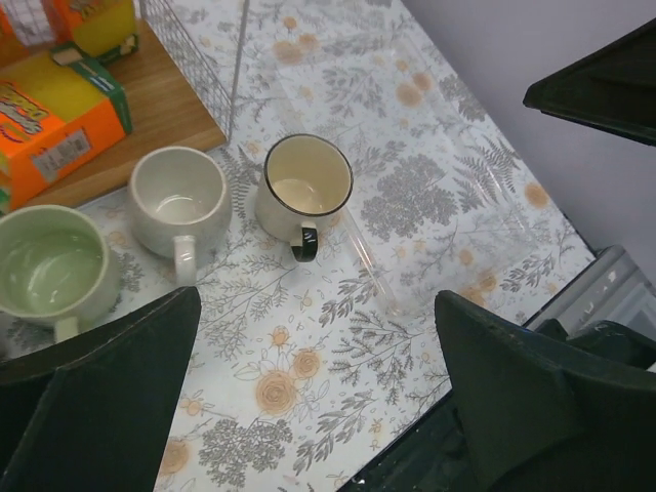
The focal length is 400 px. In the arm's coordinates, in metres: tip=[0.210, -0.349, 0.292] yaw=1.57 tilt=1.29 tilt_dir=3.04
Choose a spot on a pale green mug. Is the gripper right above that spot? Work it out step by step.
Pale green mug: pixel (59, 272)
Spot straight below the gripper: (229, 370)
Error right in the image: about -0.164 m
Error up in the image: about 0.081 m
Image right, in the arm's axes = (cos(yaw), sin(yaw)) = (cos(1.57), sin(1.57)) = (0.001, 1.000)
Image up, in the arm's axes = (-sin(yaw), cos(yaw)) = (-1.000, 0.001)
Move = error right * image right + error up * image up = -0.164 * (0.001, 1.000) + 0.081 * (-1.000, 0.001) = (-0.081, -0.164) m
New position = tip + move = (0.210, -0.349) + (-0.081, -0.164) = (0.129, -0.513) m
Length of the move = sqrt((-0.081)^2 + (-0.164)^2) = 0.183 m
Lined up (within 0.02 m)? 0.183 >= 0.02, so no
